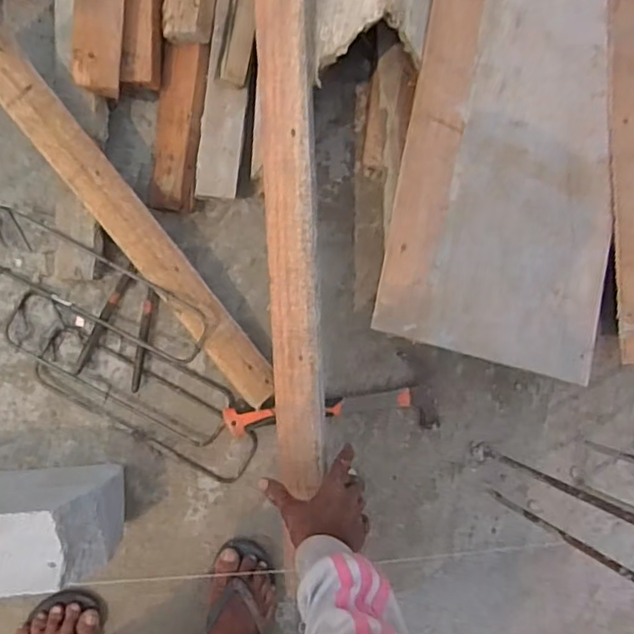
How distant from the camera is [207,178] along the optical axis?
0.821 metres

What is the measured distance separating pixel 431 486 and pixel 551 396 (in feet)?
0.818

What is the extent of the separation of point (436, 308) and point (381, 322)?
8.5 cm

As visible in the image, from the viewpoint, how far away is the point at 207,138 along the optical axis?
2.684ft

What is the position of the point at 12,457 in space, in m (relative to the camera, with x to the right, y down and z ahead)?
(-0.449, 0.207, 0.815)

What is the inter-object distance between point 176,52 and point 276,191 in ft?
0.981

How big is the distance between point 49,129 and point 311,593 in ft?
2.036

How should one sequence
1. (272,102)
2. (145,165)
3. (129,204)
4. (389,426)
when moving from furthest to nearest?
(389,426)
(145,165)
(129,204)
(272,102)

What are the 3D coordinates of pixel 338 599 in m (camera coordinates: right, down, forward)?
(0.017, 0.257, 0.532)

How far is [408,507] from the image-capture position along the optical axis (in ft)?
3.131

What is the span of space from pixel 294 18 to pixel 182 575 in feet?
2.566

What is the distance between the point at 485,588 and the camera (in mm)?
993

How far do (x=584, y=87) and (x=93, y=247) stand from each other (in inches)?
28.32

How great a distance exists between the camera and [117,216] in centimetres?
75.5

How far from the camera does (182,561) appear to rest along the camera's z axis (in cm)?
87.7

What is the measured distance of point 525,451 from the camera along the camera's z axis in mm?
997

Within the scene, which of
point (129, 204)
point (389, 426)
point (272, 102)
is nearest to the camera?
point (272, 102)

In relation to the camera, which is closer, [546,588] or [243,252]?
[243,252]

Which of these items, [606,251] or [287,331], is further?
[606,251]

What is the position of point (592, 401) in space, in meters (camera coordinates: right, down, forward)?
(0.449, 0.141, 1.015)

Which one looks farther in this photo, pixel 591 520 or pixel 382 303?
pixel 591 520

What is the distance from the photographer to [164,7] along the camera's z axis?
79.5cm

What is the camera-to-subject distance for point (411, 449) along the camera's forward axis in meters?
0.955
